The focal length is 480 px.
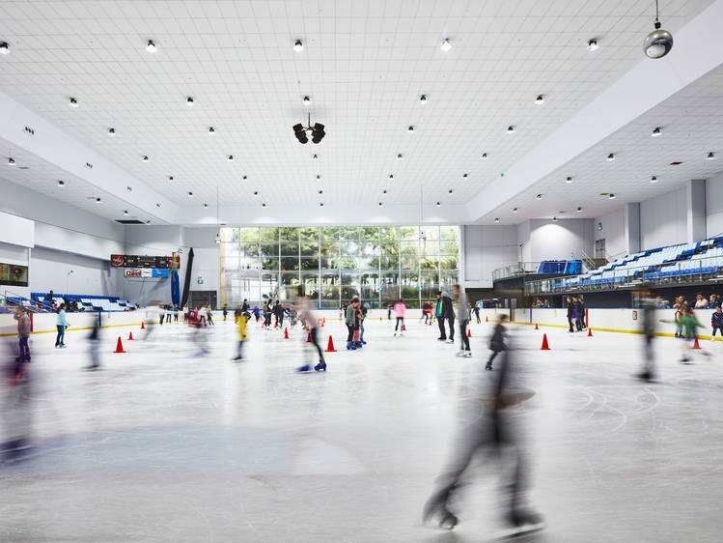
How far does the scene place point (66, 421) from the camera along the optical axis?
487cm

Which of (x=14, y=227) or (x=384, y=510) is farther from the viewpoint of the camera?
(x=14, y=227)

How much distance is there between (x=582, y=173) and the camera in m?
21.9

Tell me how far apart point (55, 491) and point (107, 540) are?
95 cm

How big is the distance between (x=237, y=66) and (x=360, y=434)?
41.9 ft

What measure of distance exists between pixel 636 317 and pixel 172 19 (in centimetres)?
1716

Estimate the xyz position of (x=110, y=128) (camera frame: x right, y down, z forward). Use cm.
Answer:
(-986, -563, 1904)

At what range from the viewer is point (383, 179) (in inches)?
1081

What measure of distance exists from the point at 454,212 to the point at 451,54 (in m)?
22.1

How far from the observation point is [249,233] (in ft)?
121

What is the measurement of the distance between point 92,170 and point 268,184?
925 cm

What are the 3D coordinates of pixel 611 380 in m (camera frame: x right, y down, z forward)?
(3.72, 1.62, 7.22)

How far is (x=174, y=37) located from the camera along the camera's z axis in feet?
40.7

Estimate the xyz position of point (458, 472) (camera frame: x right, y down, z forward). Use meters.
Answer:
(0.61, 1.26, 3.03)

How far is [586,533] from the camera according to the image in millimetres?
2435

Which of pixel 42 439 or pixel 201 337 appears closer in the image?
pixel 42 439

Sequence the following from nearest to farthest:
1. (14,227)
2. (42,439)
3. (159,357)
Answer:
(42,439) → (159,357) → (14,227)

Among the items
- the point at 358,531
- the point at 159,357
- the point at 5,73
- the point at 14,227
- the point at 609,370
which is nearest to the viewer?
the point at 358,531

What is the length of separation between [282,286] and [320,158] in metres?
15.5

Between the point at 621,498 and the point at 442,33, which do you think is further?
the point at 442,33

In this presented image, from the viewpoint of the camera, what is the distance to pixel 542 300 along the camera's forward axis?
30896 millimetres

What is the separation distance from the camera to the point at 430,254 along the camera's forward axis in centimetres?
3709

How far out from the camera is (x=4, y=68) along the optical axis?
13.9 m
